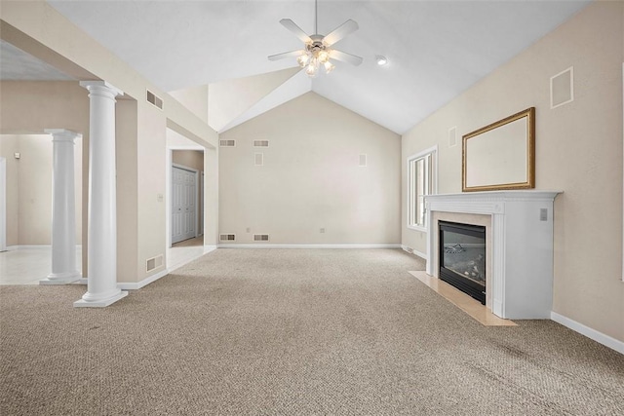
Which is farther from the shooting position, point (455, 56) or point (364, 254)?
point (364, 254)

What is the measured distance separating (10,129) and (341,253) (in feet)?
19.2

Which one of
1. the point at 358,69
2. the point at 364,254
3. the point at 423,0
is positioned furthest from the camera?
the point at 364,254

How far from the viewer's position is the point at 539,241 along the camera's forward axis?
9.89 feet

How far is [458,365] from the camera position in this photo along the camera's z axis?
7.08 ft

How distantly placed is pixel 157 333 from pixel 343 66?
5.19m

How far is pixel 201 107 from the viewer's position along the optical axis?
22.5 ft

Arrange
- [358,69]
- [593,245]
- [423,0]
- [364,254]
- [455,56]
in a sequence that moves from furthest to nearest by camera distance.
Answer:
[364,254], [358,69], [455,56], [423,0], [593,245]

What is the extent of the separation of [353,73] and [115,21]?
3940 mm

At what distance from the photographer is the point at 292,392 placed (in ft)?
6.04

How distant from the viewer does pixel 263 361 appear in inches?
86.4

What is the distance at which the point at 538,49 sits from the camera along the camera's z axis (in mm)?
3186

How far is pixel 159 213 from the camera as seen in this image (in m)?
4.76

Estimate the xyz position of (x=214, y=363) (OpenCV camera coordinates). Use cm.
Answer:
(-66, 106, 217)

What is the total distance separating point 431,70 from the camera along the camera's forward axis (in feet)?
15.2

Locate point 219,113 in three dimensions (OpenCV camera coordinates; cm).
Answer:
(-212, -218, 739)

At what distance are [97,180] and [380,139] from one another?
20.3 feet

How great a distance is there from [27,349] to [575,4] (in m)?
5.13

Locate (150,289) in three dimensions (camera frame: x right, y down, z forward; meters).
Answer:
(-2.06, 1.05, 4.09)

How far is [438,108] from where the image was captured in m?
5.66

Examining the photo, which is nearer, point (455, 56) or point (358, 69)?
point (455, 56)

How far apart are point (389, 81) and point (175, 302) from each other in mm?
4742
